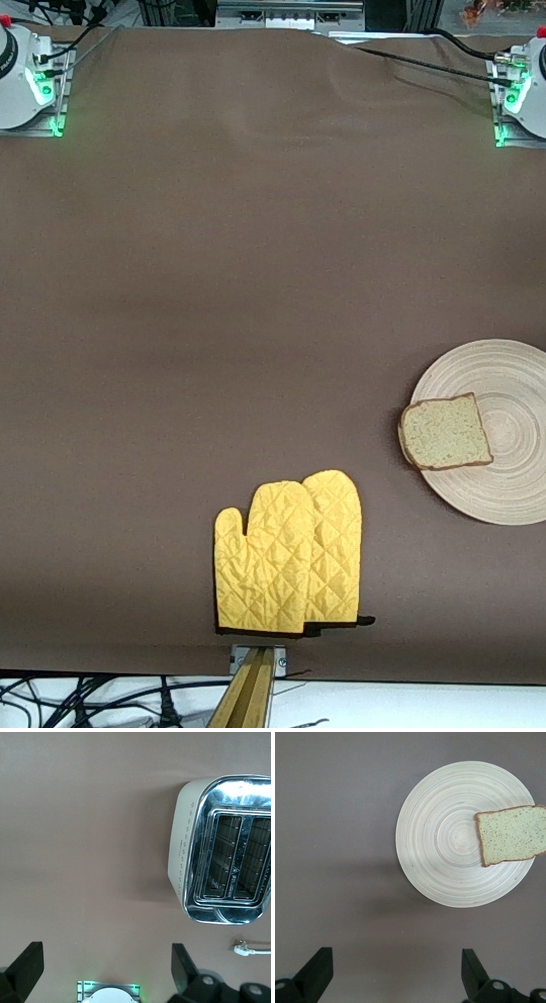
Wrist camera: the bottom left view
The gripper must shift which way to line up with the toaster @ (235, 847), left or right?
right
Tool tip moves 8 cm along its heading. Still short of the toaster @ (235, 847) afterwards?
yes
